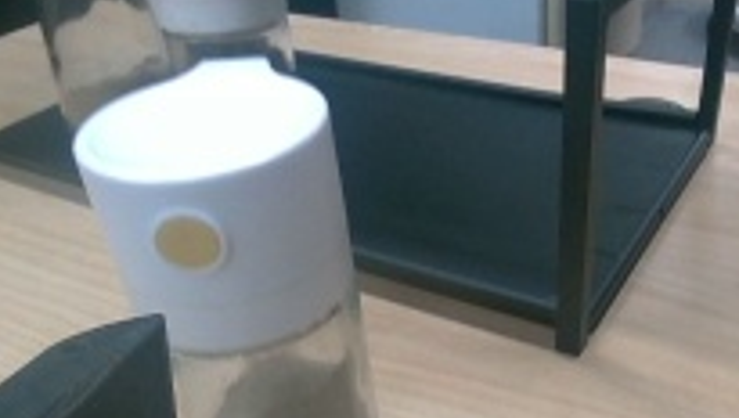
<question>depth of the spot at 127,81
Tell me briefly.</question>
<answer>About 18.7 in from the camera.</answer>
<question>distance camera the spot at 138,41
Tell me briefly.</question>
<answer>Roughly 18.5 in from the viewpoint.</answer>
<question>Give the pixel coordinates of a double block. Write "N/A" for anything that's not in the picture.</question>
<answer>N/A</answer>
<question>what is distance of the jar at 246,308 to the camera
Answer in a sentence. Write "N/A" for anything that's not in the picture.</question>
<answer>That's 7.9 in.</answer>
